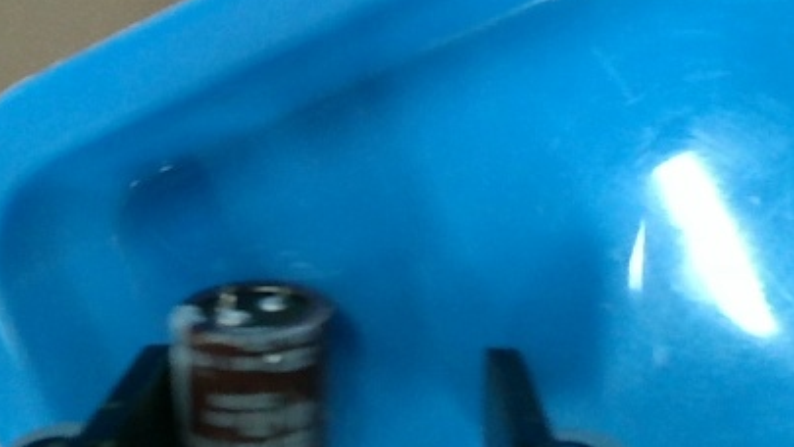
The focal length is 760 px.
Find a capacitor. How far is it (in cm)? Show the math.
Position in the image: (249, 342)
Opposite edges: (181, 426), (322, 426)
Span in pixels = 322 − 181 = 141 px
True span ≈ 2.5 cm
Distance from the camera = focal length × true span / span in pixels = 760 × 2.5 / 141 = 13.5 cm
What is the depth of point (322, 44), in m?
0.124
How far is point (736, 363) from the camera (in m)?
0.147
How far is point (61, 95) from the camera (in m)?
0.127
